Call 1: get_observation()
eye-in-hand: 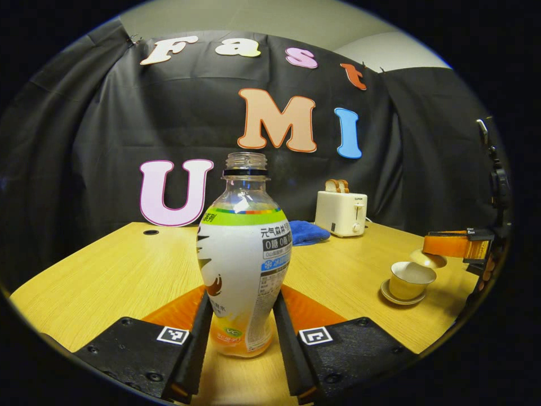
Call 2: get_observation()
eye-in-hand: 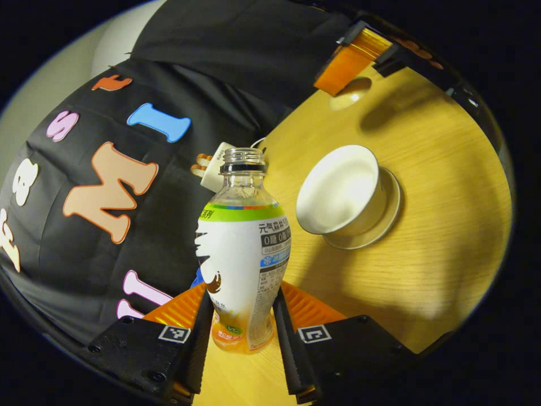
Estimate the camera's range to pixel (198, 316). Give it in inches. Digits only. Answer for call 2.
3.1
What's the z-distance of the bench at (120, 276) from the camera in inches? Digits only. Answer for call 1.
8.9
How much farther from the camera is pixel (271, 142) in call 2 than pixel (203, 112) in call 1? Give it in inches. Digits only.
5.5
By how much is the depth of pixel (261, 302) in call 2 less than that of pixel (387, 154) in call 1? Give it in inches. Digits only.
33.0
